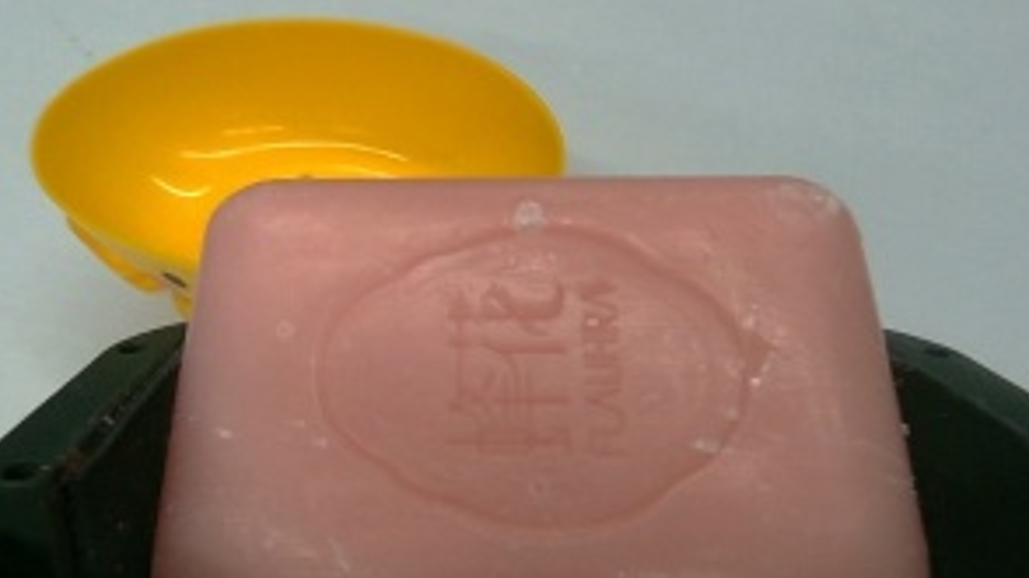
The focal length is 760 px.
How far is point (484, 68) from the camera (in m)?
0.17
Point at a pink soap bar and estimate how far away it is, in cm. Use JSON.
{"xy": [537, 439], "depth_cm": 7.5}
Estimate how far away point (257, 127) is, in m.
0.20
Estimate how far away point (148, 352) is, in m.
0.09
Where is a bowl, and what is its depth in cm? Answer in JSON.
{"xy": [239, 103], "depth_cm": 19.8}
